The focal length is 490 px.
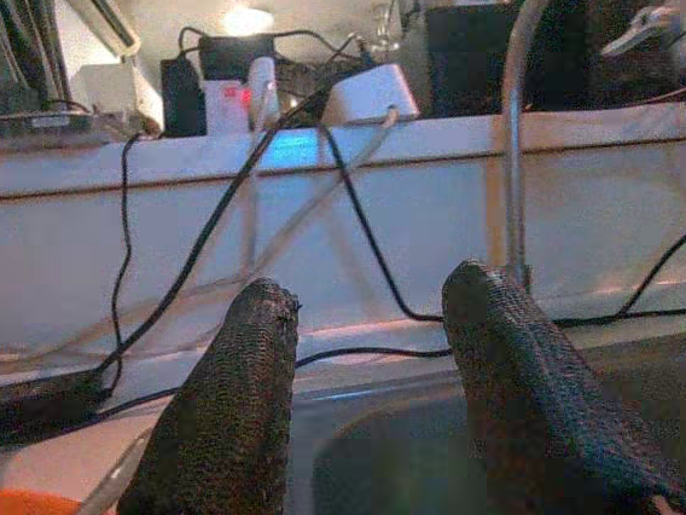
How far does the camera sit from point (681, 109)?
0.53 m

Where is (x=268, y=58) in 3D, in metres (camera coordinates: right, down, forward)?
(-0.071, -0.189, 0.470)

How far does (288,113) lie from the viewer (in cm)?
46.9

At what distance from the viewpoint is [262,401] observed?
0.07 m

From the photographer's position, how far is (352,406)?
1.379 feet

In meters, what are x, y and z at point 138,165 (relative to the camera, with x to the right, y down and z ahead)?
(-0.182, -0.082, 0.435)

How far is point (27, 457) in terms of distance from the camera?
1.234 ft

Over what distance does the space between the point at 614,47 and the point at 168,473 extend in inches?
14.18

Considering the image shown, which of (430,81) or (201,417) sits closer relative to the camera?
(201,417)

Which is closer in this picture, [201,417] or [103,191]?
[201,417]

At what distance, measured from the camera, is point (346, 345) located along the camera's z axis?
0.50 metres

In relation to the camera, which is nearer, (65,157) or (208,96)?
(65,157)

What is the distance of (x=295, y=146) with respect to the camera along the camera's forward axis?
453mm

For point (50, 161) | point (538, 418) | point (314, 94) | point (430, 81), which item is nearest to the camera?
point (538, 418)

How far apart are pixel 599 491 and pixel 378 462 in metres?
0.38

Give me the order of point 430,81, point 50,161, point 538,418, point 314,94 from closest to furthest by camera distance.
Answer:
point 538,418, point 50,161, point 314,94, point 430,81

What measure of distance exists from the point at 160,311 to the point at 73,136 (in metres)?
0.16

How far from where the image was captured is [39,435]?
40.3 centimetres

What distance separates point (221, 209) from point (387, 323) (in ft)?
0.70

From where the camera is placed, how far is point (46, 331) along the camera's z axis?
1.471ft

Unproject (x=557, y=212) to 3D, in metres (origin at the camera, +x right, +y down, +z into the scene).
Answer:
(0.232, -0.048, 0.535)

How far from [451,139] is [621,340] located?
0.27 metres

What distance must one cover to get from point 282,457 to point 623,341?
530 millimetres
